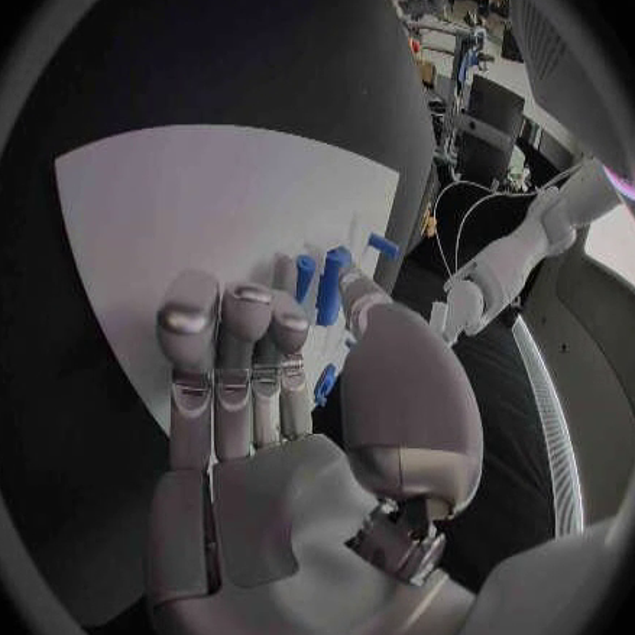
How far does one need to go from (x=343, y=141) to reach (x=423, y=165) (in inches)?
17.62

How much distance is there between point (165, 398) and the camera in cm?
10.2

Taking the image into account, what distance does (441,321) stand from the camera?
0.330m

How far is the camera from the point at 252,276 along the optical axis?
0.433 ft

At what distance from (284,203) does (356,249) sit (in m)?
0.153

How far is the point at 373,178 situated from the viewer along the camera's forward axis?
0.224m

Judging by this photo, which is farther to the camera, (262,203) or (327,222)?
(327,222)

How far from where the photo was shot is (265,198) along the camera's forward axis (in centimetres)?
11.3

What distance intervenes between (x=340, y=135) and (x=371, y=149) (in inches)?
2.84

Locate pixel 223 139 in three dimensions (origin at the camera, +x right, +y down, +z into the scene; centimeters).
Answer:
(-4.6, -7.1, 7.5)

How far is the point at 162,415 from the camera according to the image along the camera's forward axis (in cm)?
10.2

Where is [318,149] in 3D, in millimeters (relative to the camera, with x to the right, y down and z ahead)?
(2, -104, 130)

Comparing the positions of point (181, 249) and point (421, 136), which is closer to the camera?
point (181, 249)

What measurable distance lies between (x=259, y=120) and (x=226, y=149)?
0.025m

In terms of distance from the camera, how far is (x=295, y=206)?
138 millimetres

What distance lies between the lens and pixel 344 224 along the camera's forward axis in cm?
20.8

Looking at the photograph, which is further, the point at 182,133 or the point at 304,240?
the point at 304,240

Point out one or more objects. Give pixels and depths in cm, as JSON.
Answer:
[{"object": "board", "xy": [158, 226], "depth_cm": 6.7}]
